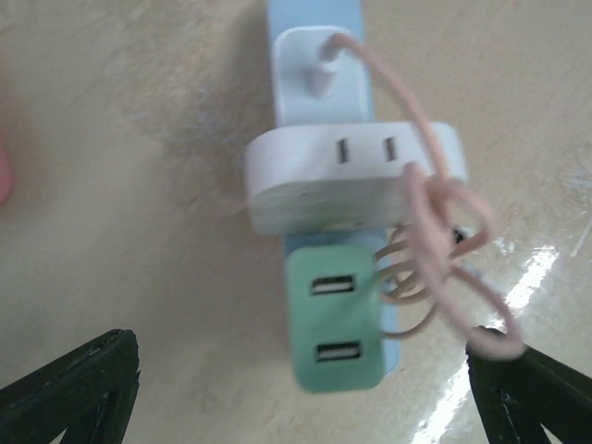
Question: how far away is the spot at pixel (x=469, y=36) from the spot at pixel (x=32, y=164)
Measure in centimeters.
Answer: That's roughly 23.8 cm.

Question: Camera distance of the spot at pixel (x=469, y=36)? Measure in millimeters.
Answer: Approximately 199 mm.

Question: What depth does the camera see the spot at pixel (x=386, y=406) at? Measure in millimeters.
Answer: I'd say 165 mm.

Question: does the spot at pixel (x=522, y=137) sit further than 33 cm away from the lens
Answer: nope

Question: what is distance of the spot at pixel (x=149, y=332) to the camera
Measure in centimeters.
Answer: 16.4 cm.

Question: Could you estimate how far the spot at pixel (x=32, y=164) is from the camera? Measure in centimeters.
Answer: It's about 17.3 cm away.

